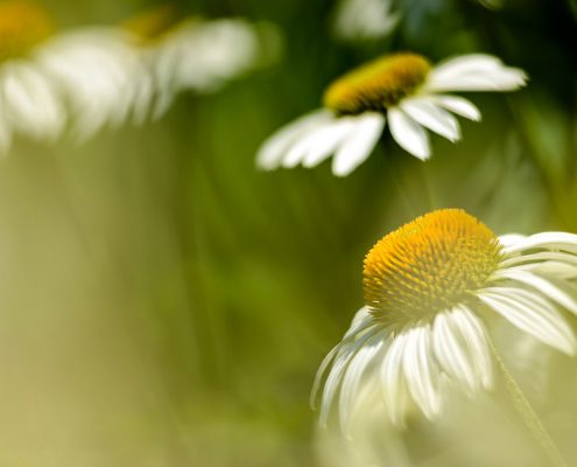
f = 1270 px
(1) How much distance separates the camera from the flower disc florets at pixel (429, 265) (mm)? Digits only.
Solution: 293
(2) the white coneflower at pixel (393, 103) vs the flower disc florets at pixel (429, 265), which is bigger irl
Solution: white coneflower
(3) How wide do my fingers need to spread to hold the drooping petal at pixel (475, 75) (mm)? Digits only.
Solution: 10
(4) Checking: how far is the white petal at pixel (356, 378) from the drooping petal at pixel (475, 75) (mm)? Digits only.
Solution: 111
